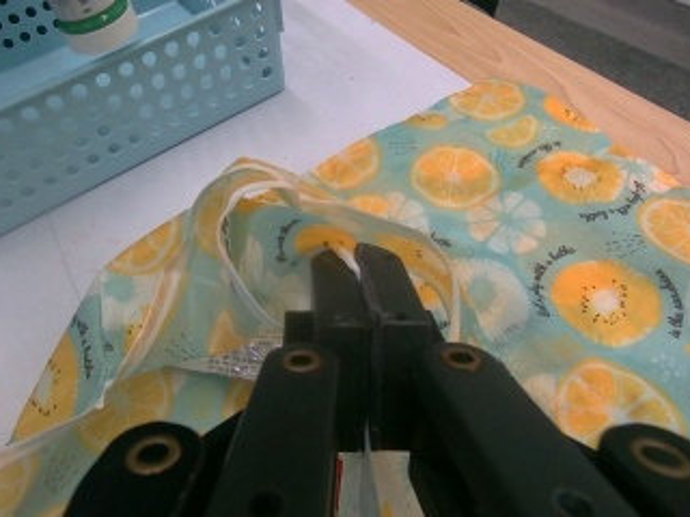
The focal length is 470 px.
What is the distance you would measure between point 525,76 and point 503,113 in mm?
90

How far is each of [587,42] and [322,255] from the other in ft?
5.176

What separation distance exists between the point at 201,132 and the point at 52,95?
10.4cm

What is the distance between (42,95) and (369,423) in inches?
10.25

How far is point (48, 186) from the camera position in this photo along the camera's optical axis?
0.283 metres

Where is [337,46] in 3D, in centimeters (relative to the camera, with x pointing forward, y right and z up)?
(38.2, -0.7, 17.4)

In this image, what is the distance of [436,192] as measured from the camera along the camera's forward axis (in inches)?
11.12

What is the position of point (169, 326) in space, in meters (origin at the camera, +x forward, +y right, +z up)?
(0.190, -0.073, -0.028)

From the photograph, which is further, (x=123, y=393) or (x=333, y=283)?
(x=123, y=393)

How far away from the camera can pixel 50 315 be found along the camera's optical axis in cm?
25.5

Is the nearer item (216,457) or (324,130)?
(216,457)

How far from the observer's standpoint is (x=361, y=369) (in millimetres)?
83

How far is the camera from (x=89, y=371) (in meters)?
0.195

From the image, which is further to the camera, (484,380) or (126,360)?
(126,360)

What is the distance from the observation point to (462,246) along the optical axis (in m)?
0.263

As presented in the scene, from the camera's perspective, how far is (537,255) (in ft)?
0.844

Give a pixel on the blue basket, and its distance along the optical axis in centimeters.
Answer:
(57, 141), 26.6 centimeters

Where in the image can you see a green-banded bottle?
[98, 20]

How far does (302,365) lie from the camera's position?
0.073 m
